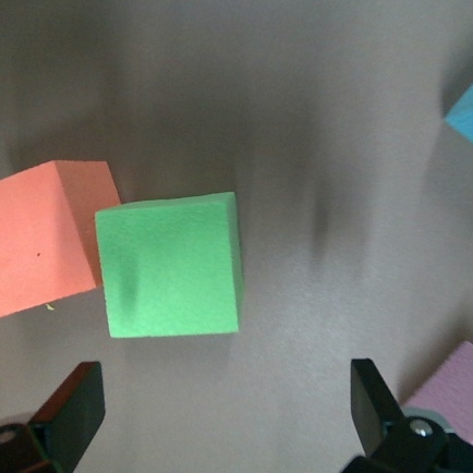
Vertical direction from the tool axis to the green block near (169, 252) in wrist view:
Up
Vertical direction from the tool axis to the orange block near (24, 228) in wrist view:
Up
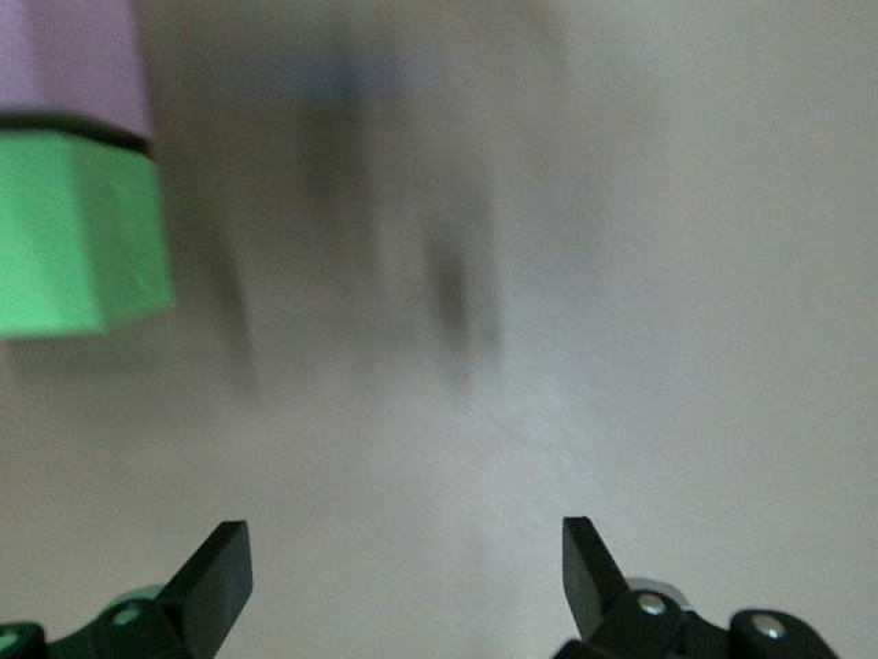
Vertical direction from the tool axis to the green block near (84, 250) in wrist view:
Up
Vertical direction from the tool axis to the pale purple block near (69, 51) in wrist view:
Up
